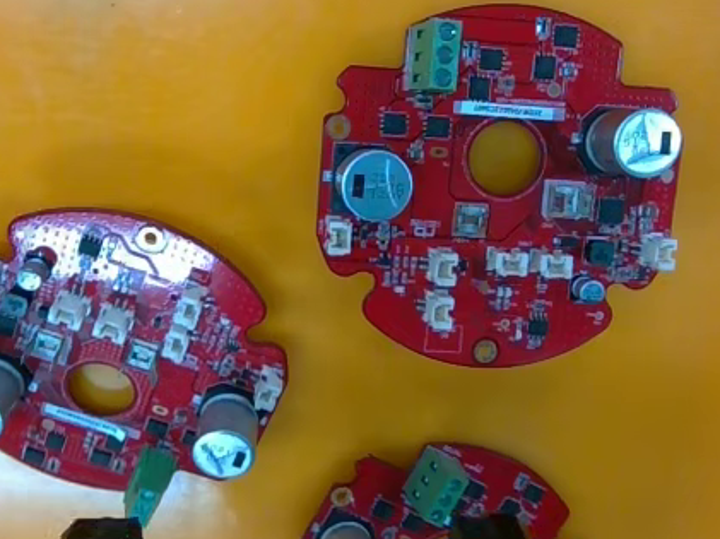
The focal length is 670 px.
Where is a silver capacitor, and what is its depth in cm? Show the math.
Location: (649, 142)
Edges: (633, 110), (633, 175)
Size in the image = 175 − 110 = 65 px
Actual size ≈ 1.5 cm
Distance from the camera = focal length × actual size ÷ size in the image = 670 × 1.5 ÷ 65 = 15.5 cm
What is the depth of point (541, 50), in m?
0.164
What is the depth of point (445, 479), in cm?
18.7
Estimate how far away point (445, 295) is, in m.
0.168
